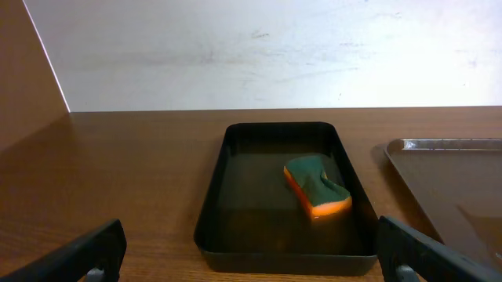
claw tip to the wet brown tray located at [449, 168] distance - 42.0 cm
sideways offset of the sponge from fingertips - 8.9 cm to the right
tool tip to the sponge along axis - 17.4 cm
